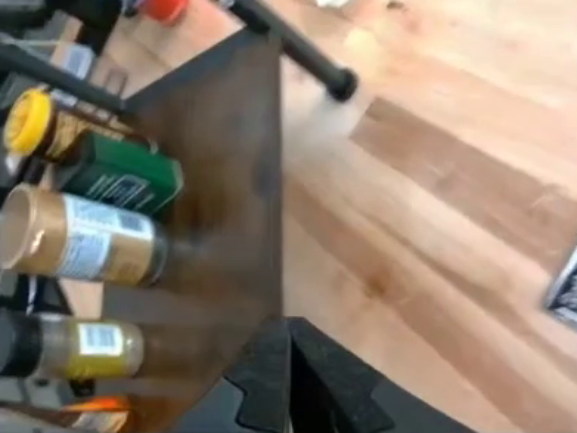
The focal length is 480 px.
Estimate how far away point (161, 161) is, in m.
0.382
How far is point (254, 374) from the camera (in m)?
0.074
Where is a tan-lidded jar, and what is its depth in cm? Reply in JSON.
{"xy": [71, 237], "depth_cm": 31.2}
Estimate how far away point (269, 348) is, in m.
0.086
